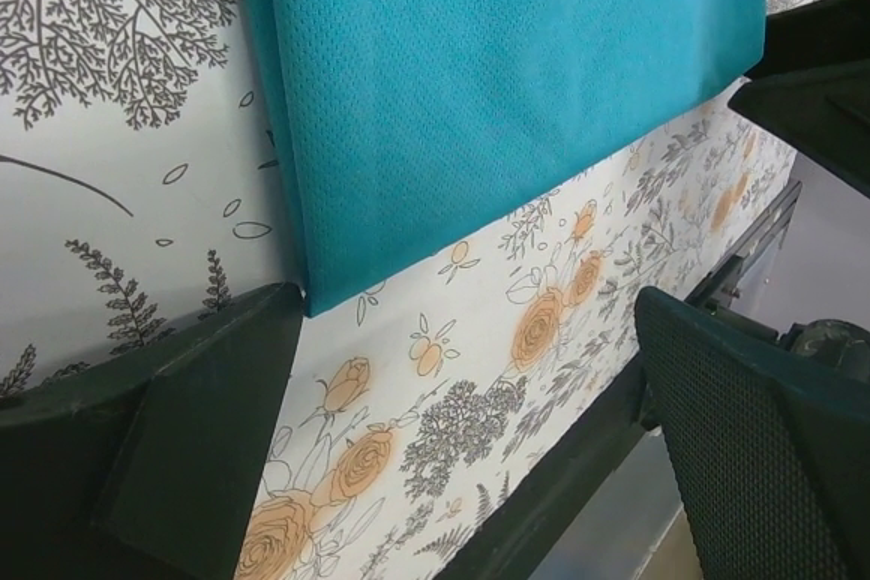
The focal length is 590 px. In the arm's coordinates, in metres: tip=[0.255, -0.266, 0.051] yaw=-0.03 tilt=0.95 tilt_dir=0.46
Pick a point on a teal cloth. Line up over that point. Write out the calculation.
Teal cloth: pixel (474, 26)
Going straight down, the gripper lands at: (402, 268)
Error right in the picture ≈ 0.030 m
Error up in the picture ≈ 0.060 m
Picture right, in the arm's axes = (cos(yaw), sin(yaw)) = (cos(-0.03), sin(-0.03)) = (1.000, -0.030)
Picture up, in the arm's axes = (-sin(yaw), cos(yaw)) = (0.030, 1.000)
Move = error right × picture right + error up × picture up = 0.030 × (1.000, -0.030) + 0.060 × (0.030, 1.000) = (0.032, 0.059) m
Goal = tip + move = (0.255, -0.266) + (0.032, 0.059) = (0.287, -0.207) m
Length of the move = √(0.032² + 0.059²) = 0.067 m
Lined up before moving (within 0.02 m)? 0.067 ≥ 0.02, so no
